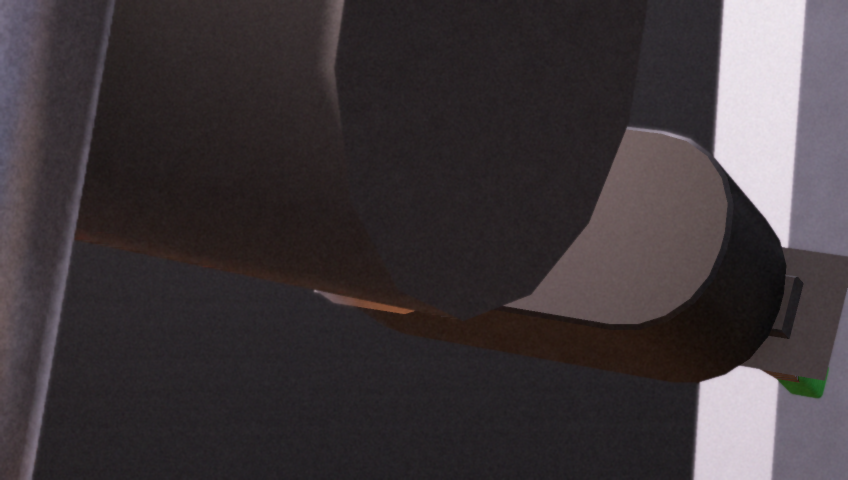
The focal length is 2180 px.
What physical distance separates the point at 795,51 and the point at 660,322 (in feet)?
4.790

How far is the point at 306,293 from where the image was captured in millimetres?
3190

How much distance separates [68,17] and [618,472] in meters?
3.030

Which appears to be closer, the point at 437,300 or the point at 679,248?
the point at 437,300

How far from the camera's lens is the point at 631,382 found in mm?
3288

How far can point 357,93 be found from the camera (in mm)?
348

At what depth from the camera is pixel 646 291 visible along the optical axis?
48.2cm

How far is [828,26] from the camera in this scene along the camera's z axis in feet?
6.443

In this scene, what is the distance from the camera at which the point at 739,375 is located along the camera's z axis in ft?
6.509

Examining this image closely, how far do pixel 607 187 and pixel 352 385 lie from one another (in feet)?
9.023

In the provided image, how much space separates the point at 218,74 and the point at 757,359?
0.676ft

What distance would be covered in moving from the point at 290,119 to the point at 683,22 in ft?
9.387

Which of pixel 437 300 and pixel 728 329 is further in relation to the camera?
pixel 728 329

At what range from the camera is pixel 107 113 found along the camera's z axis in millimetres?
374

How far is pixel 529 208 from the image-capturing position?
15.68 inches

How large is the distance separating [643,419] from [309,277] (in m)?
2.952

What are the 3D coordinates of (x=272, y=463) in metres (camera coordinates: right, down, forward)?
(-0.225, 0.332, 3.244)

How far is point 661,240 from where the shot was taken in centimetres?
48.5

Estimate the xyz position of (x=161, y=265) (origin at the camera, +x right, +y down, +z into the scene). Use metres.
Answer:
(-0.379, 0.037, 3.152)

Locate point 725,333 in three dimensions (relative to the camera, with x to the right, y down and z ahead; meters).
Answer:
(0.069, 0.021, 0.496)
